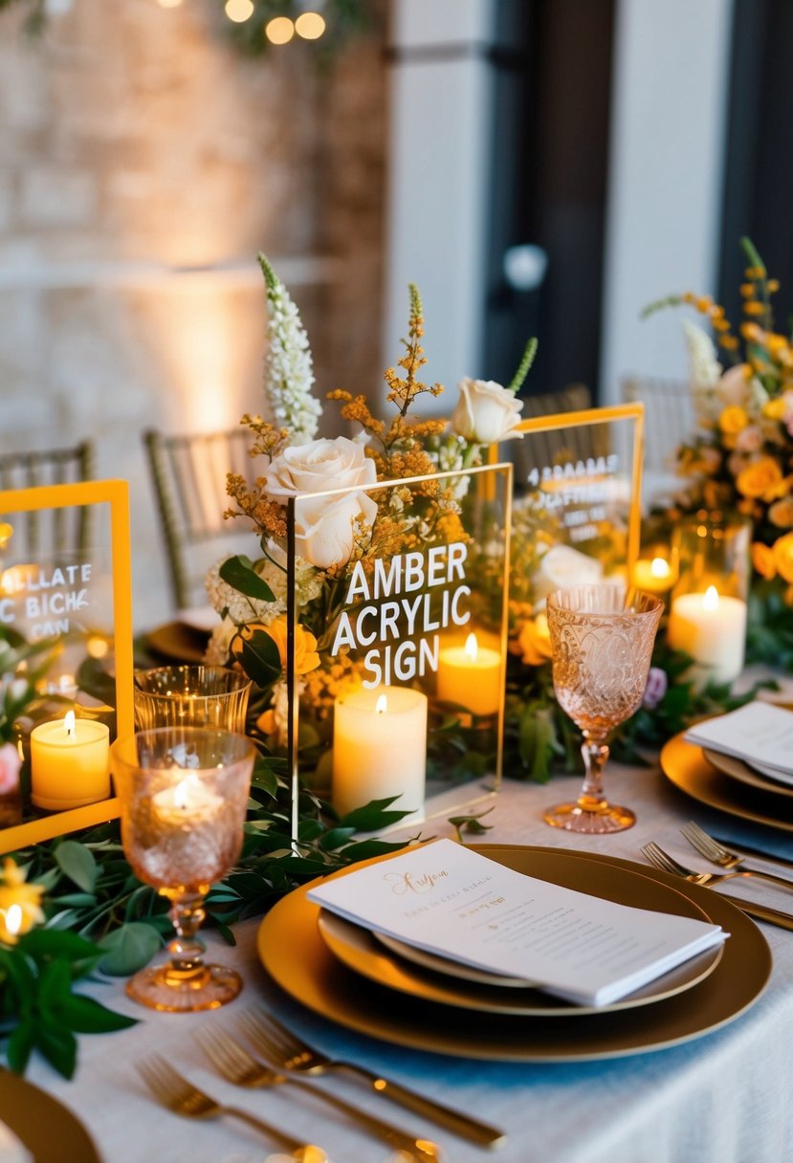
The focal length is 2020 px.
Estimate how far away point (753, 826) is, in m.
1.581
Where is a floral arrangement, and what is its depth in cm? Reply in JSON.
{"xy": [341, 515], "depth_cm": 144.3}
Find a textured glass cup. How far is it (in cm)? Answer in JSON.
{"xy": [183, 845], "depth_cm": 121.7}
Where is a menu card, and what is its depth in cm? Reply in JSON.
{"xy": [514, 924], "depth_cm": 130.0}
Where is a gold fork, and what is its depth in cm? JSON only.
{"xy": [321, 1064], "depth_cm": 119.5}
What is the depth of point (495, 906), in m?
1.324
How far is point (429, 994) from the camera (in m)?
1.216
